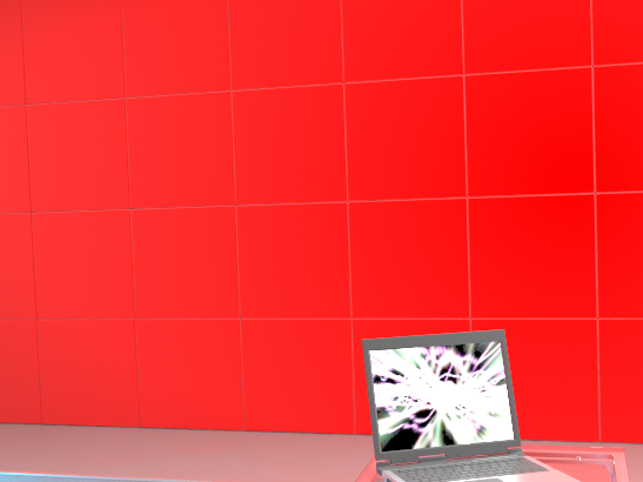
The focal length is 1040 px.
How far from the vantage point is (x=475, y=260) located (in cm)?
432

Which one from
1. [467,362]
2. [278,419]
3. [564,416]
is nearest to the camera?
[467,362]

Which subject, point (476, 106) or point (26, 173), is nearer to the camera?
point (476, 106)

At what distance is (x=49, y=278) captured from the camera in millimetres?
4782

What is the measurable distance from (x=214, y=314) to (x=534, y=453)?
241 centimetres

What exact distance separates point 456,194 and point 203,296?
3.92ft

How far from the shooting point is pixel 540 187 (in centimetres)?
425

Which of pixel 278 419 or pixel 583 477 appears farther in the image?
pixel 278 419

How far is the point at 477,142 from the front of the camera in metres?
4.30

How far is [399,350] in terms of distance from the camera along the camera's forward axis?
90.6 inches

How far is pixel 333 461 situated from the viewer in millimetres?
4055

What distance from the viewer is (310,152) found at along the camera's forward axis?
14.6 feet

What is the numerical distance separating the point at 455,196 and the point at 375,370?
7.06 feet

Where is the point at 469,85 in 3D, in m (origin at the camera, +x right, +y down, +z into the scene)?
(0.60, -0.63, 4.29)

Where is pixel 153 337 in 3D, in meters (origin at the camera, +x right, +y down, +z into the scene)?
(-0.76, 0.44, 4.68)

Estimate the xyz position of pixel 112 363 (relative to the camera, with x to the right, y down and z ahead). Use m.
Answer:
(-0.96, 0.56, 4.73)

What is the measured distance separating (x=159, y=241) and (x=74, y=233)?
0.42 meters

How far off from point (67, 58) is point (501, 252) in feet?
6.96

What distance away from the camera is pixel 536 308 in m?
4.28

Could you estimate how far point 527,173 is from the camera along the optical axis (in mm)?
4260

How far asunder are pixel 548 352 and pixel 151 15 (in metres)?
2.23

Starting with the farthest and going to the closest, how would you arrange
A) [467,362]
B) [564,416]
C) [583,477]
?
[564,416] > [467,362] > [583,477]

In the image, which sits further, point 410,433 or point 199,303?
point 199,303
